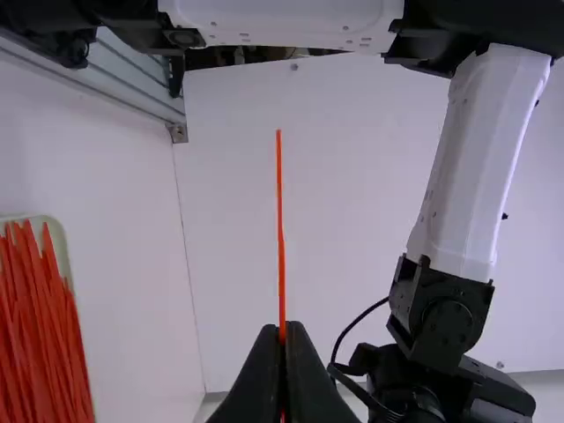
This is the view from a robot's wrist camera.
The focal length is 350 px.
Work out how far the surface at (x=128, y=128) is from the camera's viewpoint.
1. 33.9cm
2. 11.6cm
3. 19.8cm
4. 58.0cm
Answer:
4.
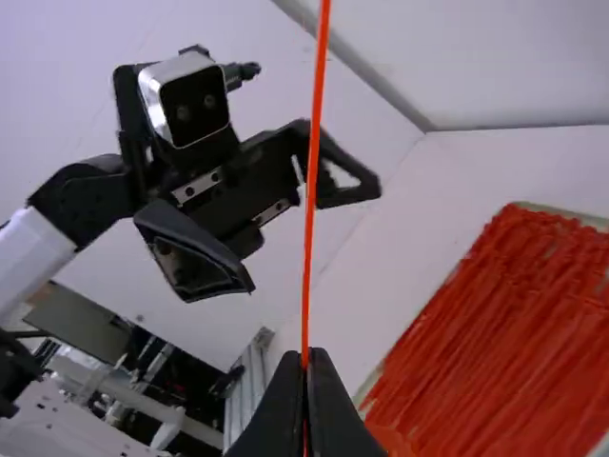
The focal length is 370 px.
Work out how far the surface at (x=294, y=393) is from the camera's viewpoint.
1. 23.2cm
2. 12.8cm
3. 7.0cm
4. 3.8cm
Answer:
3.
